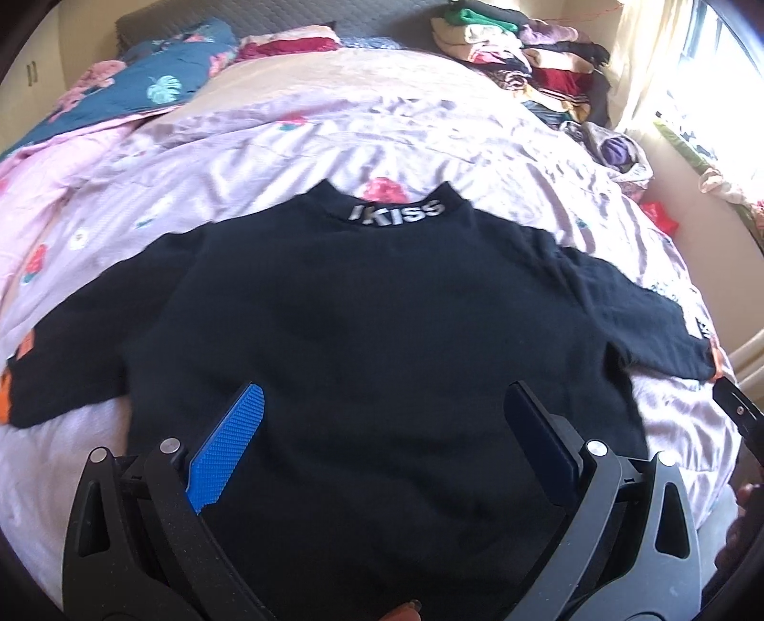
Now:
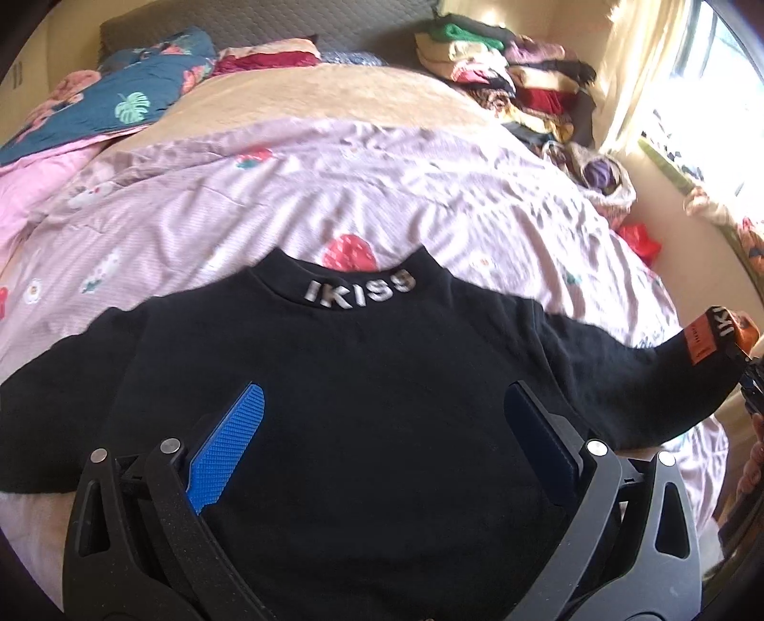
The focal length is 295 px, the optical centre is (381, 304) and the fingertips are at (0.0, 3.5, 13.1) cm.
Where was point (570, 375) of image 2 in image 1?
[585, 293]
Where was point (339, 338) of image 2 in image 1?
[380, 249]
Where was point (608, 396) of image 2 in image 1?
[623, 318]
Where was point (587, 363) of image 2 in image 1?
[600, 285]
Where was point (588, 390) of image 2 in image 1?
[603, 308]
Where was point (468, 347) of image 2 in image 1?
[491, 259]
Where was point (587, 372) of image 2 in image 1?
[601, 293]
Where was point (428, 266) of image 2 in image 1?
[453, 197]
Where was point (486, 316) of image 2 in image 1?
[506, 239]
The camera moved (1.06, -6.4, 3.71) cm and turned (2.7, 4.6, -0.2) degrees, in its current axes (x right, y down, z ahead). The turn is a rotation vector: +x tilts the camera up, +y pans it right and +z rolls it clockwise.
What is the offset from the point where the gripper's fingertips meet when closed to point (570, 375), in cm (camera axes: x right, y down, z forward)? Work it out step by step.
In image 1: (585, 293)
Lens distortion: too large to triangulate
Depth by eye ≈ 22.4 cm
Right of the camera ≈ 17.3 cm
Down from the camera ≈ 6.5 cm
From the fingertips = (right, down, depth) - fingertips = (17.3, 6.5, 22.4) - (0.0, 3.5, 13.1) = (17.3, 3.0, 9.3) cm
If I closed now, would that point be between the fingertips? no
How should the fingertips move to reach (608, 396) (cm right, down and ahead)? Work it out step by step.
In image 1: (623, 318)
Lens distortion: too large to triangulate
Depth by eye ≈ 21.7 cm
Right of the camera ≈ 22.5 cm
Down from the camera ≈ 9.1 cm
From the fingertips = (right, down, depth) - fingertips = (22.5, 9.1, 21.7) - (0.0, 3.5, 13.1) = (22.5, 5.6, 8.6) cm
If I closed now, would that point be between the fingertips? no
